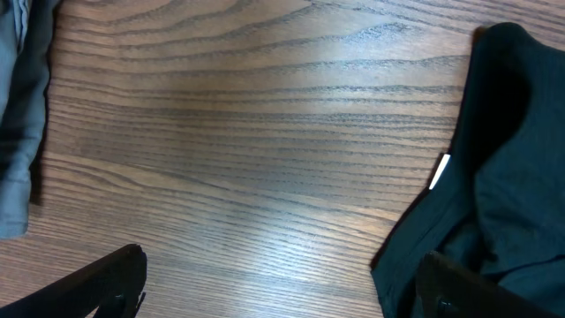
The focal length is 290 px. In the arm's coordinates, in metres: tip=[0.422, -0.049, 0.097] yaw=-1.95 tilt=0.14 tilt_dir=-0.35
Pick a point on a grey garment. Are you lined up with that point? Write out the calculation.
Grey garment: at (22, 129)
Where the gripper would land: (283, 162)
Error right in the picture ≈ -0.163 m
Error up in the picture ≈ 0.025 m
Picture right, in the arm's axes = (cos(yaw), sin(yaw)) = (cos(-1.95), sin(-1.95)) = (-0.370, -0.929)
Picture up, in the arm's axes = (-sin(yaw), cos(yaw)) = (0.929, -0.370)
Move = error right * picture right + error up * picture up = -0.163 * (-0.370, -0.929) + 0.025 * (0.929, -0.370) = (0.084, 0.142) m
New position = tip + move = (0.422, -0.049) + (0.084, 0.142) = (0.506, 0.093) m
Length of the move = sqrt(0.084^2 + 0.142^2) = 0.165 m
Lined up (within 0.02 m)? 0.165 >= 0.02, so no
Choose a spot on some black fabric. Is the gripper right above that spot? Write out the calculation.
Black fabric: at (487, 219)
Where the gripper would land: (283, 162)
Error right in the picture ≈ 0.144 m
Error up in the picture ≈ -0.038 m
Picture right, in the arm's axes = (cos(yaw), sin(yaw)) = (cos(-1.95), sin(-1.95)) = (-0.370, -0.929)
Picture up, in the arm's axes = (-sin(yaw), cos(yaw)) = (0.929, -0.370)
Move = error right * picture right + error up * picture up = 0.144 * (-0.370, -0.929) + (-0.038) * (0.929, -0.370) = (-0.089, -0.120) m
New position = tip + move = (0.422, -0.049) + (-0.089, -0.120) = (0.333, -0.169) m
Length of the move = sqrt((-0.089)^2 + (-0.120)^2) = 0.149 m
Lined up (within 0.02 m)? 0.149 >= 0.02, so no
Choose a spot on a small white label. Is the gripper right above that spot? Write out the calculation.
Small white label: at (444, 162)
Where the gripper would land: (283, 162)
Error right in the picture ≈ 0.109 m
Error up in the picture ≈ 0.002 m
Picture right, in the arm's axes = (cos(yaw), sin(yaw)) = (cos(-1.95), sin(-1.95)) = (-0.370, -0.929)
Picture up, in the arm's axes = (-sin(yaw), cos(yaw)) = (0.929, -0.370)
Move = error right * picture right + error up * picture up = 0.109 * (-0.370, -0.929) + 0.002 * (0.929, -0.370) = (-0.038, -0.102) m
New position = tip + move = (0.422, -0.049) + (-0.038, -0.102) = (0.384, -0.151) m
Length of the move = sqrt((-0.038)^2 + (-0.102)^2) = 0.109 m
Lined up (within 0.02 m)? 0.109 >= 0.02, so no
